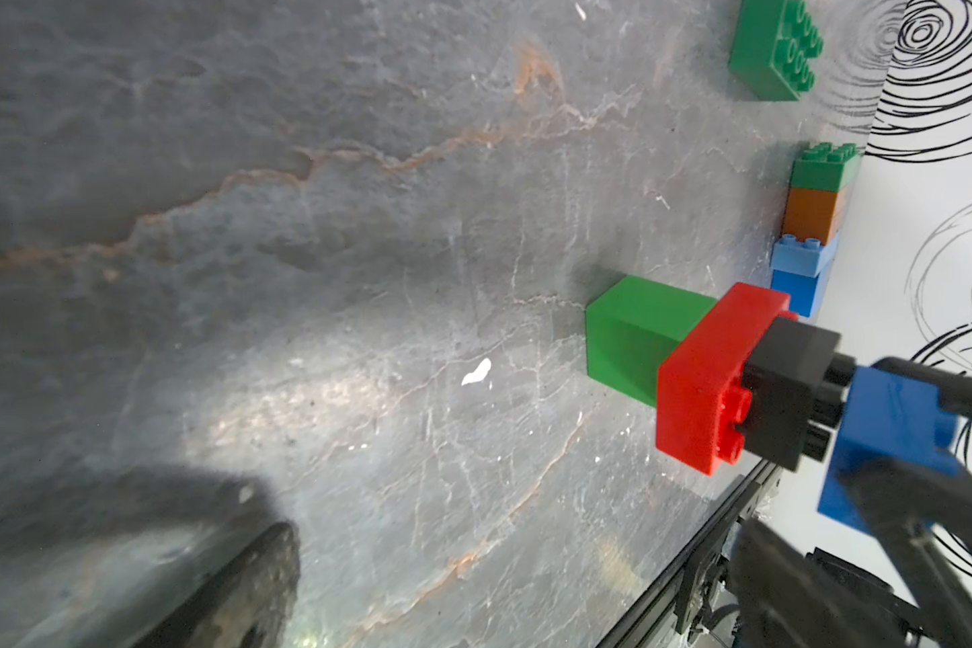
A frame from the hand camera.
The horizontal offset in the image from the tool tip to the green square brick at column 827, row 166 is 23.0 cm right.
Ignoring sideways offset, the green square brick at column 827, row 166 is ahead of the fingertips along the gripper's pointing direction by 26.6 cm.
